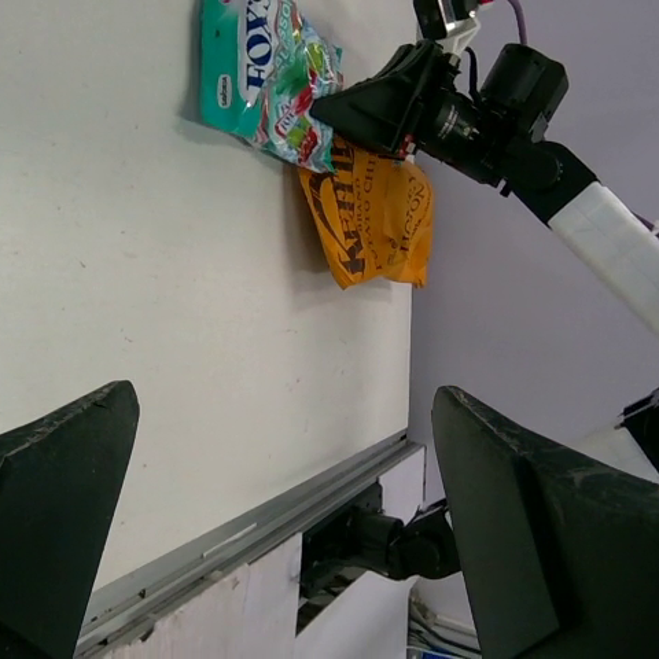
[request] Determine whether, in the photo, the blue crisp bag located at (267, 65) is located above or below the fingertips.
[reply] above
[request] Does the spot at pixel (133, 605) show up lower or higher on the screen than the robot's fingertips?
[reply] lower
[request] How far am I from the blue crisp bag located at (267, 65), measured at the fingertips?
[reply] 32 cm
